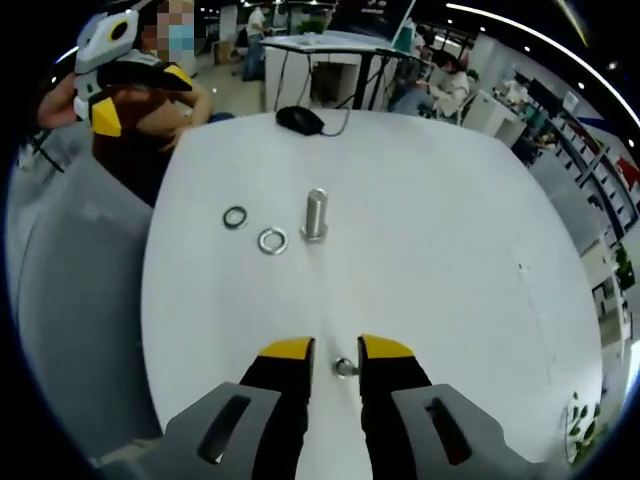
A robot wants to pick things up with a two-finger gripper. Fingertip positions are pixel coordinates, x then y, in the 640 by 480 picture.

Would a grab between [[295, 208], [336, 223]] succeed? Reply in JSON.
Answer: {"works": true}

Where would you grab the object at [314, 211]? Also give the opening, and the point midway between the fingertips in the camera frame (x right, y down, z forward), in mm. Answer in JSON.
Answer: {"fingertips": [[296, 213], [334, 217]], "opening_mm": 40, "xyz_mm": [-13, -30, 223]}

